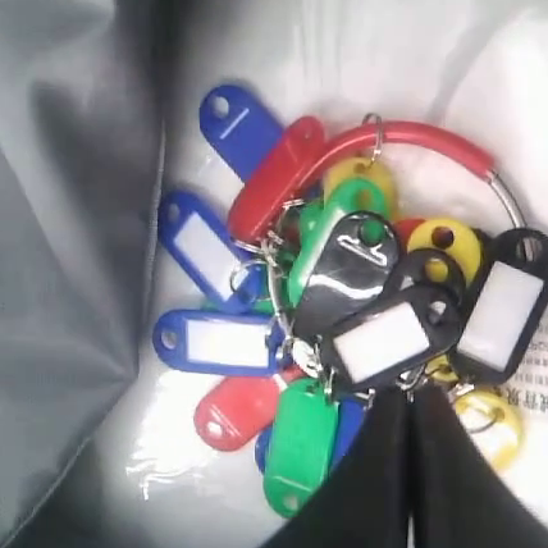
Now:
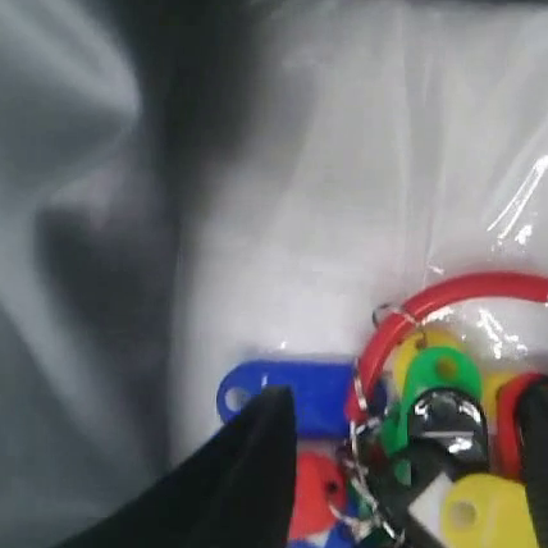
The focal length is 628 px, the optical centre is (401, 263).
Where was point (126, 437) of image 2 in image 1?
[110, 310]
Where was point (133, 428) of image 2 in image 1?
[118, 304]
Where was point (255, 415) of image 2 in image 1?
on the gripper
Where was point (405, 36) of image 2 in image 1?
out of view
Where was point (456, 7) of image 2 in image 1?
out of view
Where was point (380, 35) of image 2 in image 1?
out of view
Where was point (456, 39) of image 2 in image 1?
out of view
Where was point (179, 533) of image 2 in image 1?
on the gripper
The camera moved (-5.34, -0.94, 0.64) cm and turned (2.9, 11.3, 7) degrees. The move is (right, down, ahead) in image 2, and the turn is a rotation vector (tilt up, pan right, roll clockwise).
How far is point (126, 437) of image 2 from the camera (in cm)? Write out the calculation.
Match in image 1: (110, 310)
Lens distortion: small
Corrected for the turn = (110, 310) rotated by (-2.9, -11.3, -7) degrees = (-49, 398)
Parallax in x = -49 - 126 = -175 px
Pixels from centre = -49 - 401 = -450 px
Depth = (focal length · move right - pixels from centre · move ahead) / parallax = (628 · (-5.34) - (-450) · 0.64) / (-175) = (-3353.52 - (-288)) / (-175) = -3065.52 / (-175) = 17.5 cm
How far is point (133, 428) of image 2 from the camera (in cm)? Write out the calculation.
Match in image 1: (118, 304)
Lens distortion: small
Corrected for the turn = (118, 304) rotated by (-2.9, -11.3, -7) degrees = (-40, 390)
Parallax in x = -40 - 133 = -173 px
Pixels from centre = -40 - 401 = -441 px
Depth = (focal length · move right - pixels from centre · move ahead) / parallax = (628 · (-5.34) - (-441) · 0.64) / (-173) = (-3353.52 - (-282.24)) / (-173) = -3071.28 / (-173) = 17.8 cm
